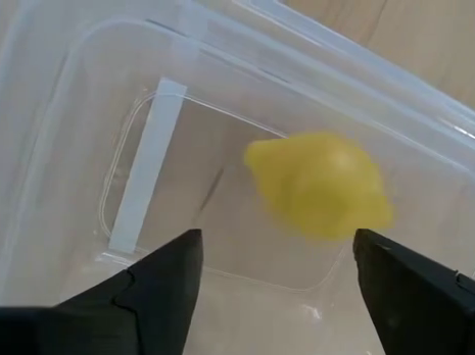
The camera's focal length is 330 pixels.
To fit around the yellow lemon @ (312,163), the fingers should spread 6 cm.
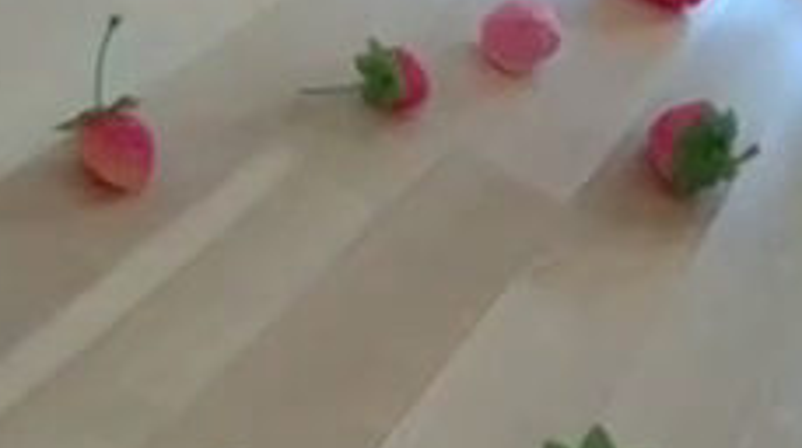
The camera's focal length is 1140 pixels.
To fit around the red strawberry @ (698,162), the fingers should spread 4 cm.
